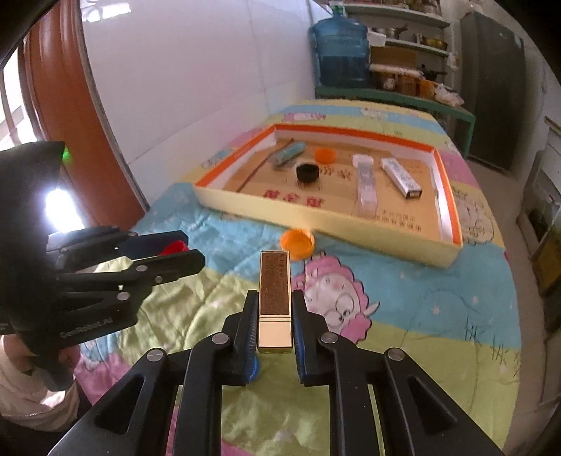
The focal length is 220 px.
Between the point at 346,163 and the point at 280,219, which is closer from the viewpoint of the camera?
the point at 280,219

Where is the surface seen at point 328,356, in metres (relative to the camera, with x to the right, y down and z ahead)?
(0.020, 0.045, 0.073)

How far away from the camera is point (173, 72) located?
0.846 ft

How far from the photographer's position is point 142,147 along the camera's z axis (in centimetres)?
26.8

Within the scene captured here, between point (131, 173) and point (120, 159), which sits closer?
point (120, 159)

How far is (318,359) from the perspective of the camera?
0.073 meters

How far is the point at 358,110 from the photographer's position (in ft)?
1.708

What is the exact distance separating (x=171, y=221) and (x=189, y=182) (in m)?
0.098

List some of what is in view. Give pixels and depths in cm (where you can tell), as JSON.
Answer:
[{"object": "black cap", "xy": [307, 173], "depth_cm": 26.5}, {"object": "clear box", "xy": [365, 189]}, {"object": "orange cap", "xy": [324, 154], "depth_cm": 29.3}, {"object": "silver box", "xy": [401, 177], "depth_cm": 23.4}, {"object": "tray", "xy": [351, 230], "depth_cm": 18.4}, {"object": "long gold box", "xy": [275, 298], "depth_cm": 11.3}]

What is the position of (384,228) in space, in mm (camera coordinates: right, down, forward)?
(90, -10, 165)

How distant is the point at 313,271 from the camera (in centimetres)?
18.4

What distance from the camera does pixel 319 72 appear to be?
0.831m

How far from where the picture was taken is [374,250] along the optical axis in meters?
0.186

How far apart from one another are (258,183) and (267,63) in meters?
0.483

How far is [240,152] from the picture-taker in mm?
315

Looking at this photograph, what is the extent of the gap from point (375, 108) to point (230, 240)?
62.9 centimetres

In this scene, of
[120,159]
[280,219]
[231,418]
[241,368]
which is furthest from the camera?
[120,159]

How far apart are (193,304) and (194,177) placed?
0.239m
